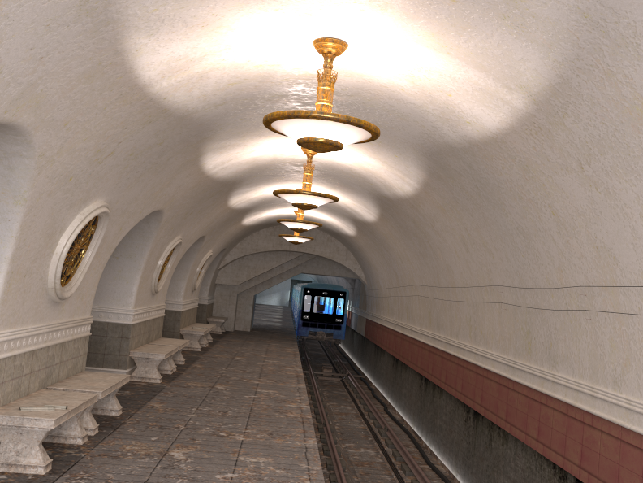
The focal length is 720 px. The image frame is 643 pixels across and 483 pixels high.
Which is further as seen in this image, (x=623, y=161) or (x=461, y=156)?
(x=461, y=156)

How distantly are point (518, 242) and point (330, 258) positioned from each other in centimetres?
1721

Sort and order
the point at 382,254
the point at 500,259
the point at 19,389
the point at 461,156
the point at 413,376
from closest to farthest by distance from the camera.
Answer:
the point at 19,389
the point at 461,156
the point at 500,259
the point at 413,376
the point at 382,254

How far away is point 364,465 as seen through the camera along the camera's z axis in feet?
41.9

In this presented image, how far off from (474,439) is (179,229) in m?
6.61

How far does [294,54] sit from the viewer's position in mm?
6561

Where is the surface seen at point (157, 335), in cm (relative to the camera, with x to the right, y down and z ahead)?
(-342, 196, 1522)

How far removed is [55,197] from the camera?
6906 mm

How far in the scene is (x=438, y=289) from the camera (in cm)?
1354

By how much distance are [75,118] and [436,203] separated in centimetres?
594

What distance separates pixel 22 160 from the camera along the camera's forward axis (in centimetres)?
595

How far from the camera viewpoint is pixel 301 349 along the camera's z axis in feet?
107

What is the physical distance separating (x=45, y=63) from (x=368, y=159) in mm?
6497

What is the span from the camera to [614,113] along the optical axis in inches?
190

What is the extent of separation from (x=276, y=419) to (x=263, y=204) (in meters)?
8.58

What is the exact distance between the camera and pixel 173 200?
37.3 feet

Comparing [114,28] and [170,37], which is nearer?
[114,28]

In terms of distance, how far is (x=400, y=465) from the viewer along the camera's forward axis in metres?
12.5

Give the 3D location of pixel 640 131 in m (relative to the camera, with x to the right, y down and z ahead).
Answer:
(2.13, -0.74, 4.72)

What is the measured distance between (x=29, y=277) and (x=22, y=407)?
124 centimetres

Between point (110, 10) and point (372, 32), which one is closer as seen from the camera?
point (110, 10)

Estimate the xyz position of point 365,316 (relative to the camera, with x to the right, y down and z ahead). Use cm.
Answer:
(162, 274, 2623)

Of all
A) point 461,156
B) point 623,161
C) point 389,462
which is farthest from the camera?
point 389,462
